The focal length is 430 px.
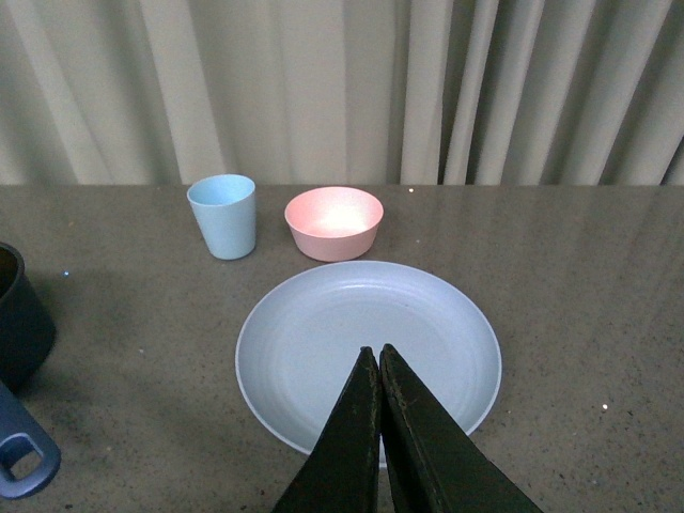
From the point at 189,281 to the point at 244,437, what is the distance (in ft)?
0.713

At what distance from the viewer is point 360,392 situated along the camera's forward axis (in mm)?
80

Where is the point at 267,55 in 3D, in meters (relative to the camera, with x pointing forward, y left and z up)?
(0.581, 0.102, 0.284)

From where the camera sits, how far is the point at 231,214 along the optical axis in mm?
467

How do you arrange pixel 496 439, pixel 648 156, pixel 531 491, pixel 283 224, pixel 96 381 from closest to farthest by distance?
1. pixel 531 491
2. pixel 496 439
3. pixel 96 381
4. pixel 283 224
5. pixel 648 156

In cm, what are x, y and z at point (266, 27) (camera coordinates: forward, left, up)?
(55.8, 10.0, 31.0)

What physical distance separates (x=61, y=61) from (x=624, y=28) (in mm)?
744

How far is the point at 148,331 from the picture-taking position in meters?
0.420

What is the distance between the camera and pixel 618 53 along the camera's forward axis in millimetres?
570

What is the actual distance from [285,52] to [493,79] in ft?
0.946

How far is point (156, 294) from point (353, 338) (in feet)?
0.746

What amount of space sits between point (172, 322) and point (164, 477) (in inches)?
6.47

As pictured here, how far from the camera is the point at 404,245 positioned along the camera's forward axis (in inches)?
21.23

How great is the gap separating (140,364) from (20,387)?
0.327 ft

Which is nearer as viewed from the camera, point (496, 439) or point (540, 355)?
point (496, 439)

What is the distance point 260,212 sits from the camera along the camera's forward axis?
0.610 metres

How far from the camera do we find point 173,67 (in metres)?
0.563

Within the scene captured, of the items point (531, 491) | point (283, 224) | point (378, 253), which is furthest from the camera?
point (283, 224)

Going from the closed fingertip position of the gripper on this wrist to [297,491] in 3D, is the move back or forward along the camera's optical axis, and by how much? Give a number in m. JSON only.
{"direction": "back", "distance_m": 0.041}

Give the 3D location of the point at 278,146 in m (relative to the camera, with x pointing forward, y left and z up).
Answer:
(0.666, 0.100, 0.180)

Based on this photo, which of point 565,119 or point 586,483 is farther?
point 565,119

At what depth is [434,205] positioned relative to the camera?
62.3 centimetres

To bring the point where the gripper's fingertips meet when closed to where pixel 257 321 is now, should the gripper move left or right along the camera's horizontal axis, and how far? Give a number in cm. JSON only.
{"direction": "left", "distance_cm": 8.6}

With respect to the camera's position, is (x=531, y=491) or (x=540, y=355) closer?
(x=531, y=491)

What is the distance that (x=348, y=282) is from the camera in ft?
1.484

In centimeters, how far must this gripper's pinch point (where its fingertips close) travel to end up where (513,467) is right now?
26.8

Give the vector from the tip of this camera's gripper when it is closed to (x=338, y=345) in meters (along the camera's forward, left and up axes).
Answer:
(0.292, 0.012, -0.055)
